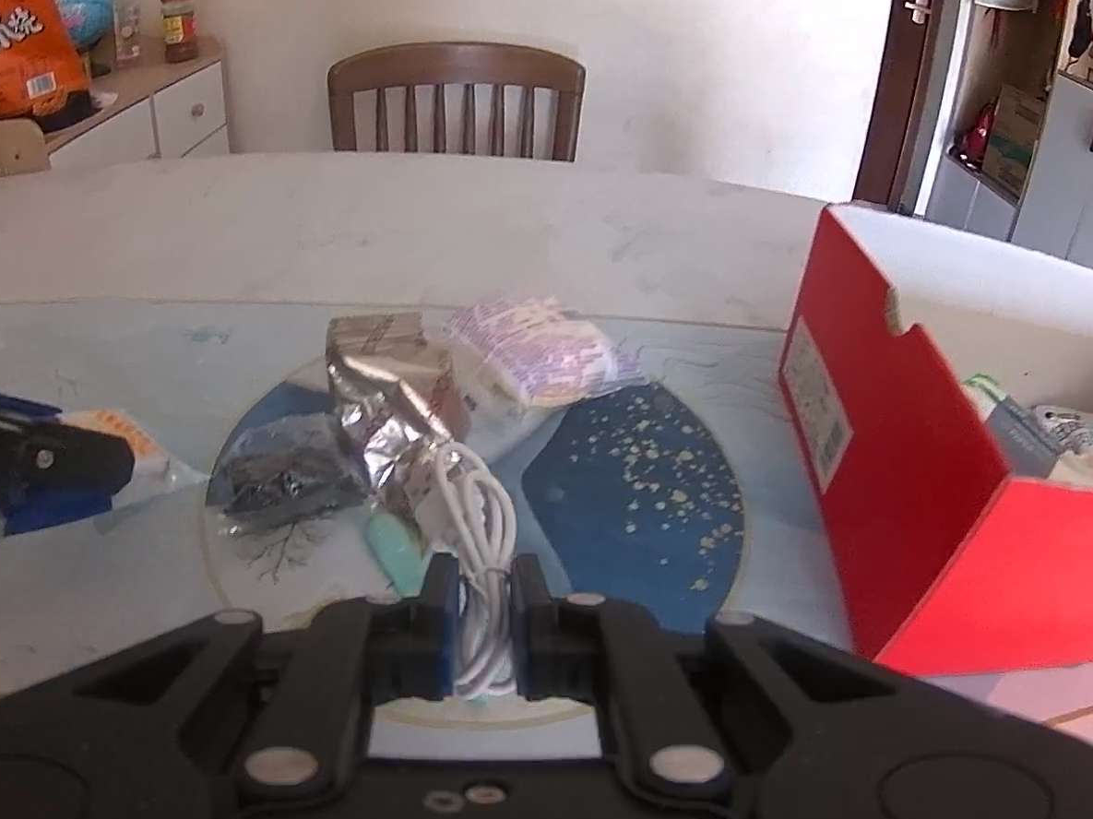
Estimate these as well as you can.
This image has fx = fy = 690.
Input: Splitting the photo down the middle, which half would be safe to throw away if the part of the red box at pixel 919,480 is needed, right or left?
Output: left
Input: Using top-left origin pixel coordinates, which of the dark packet at pixel 282,480 or the pink-printed packet at pixel 540,350 has the maximum vertical coordinate?
Output: the dark packet
